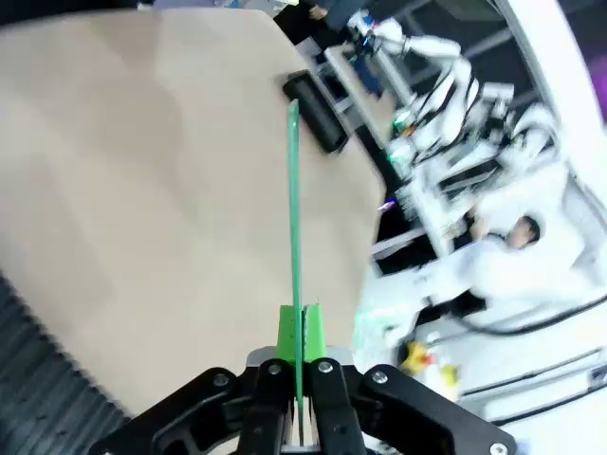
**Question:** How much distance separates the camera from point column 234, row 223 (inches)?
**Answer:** Roughly 15.4 inches from the viewpoint.

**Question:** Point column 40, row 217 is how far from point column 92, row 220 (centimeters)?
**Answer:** My estimate is 4.7 centimeters.

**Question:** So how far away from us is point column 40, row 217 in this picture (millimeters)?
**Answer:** Maybe 205 millimeters.

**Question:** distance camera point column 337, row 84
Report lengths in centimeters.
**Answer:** 193.1 centimeters or so.

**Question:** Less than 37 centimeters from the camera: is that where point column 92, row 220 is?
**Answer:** yes

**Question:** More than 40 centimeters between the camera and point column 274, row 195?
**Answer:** yes

